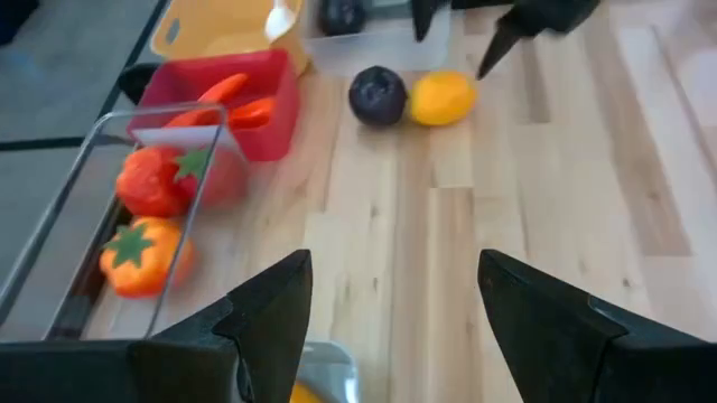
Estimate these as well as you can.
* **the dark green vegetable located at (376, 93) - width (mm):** 64
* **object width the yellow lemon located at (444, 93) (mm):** 70
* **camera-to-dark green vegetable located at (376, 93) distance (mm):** 396
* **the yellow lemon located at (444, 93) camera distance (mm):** 385
